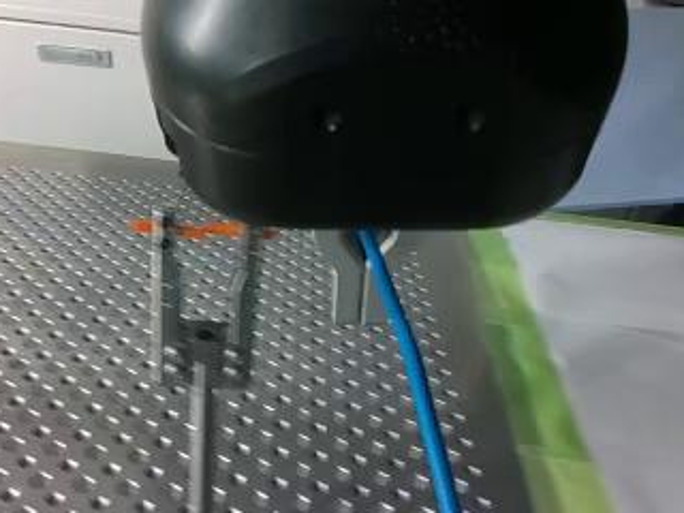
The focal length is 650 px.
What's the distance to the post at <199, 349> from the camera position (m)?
0.207 metres.
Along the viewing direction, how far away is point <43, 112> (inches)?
42.8 inches.
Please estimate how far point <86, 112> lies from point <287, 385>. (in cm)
88.0 centimetres.
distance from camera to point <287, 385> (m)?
0.376 metres.
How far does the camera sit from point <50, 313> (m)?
0.405 metres.
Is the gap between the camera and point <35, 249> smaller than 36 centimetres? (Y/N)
N.
